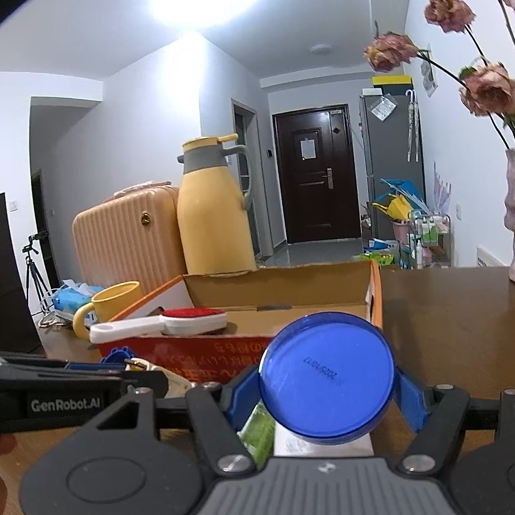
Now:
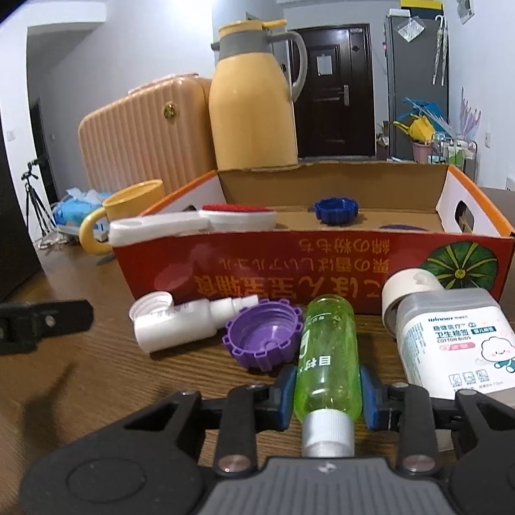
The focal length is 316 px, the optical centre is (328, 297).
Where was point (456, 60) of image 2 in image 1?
[427, 134]
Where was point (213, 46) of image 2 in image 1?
[181, 158]
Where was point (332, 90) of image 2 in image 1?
[317, 174]
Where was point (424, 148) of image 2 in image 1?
[402, 227]
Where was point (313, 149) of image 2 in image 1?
[302, 234]
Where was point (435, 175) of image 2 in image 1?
[361, 271]
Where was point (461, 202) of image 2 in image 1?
[372, 296]
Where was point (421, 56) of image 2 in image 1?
[395, 134]
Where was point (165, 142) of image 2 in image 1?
[144, 246]
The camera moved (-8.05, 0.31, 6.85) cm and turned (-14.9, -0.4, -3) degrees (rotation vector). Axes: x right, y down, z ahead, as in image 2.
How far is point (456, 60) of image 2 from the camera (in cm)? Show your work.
Same point in image 1: (427, 134)
Lens distortion: too large to triangulate
Depth ~ 181.7 cm
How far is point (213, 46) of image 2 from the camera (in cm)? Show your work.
Same point in image 1: (181, 158)
Lens distortion: too large to triangulate
Depth ~ 36.8 cm
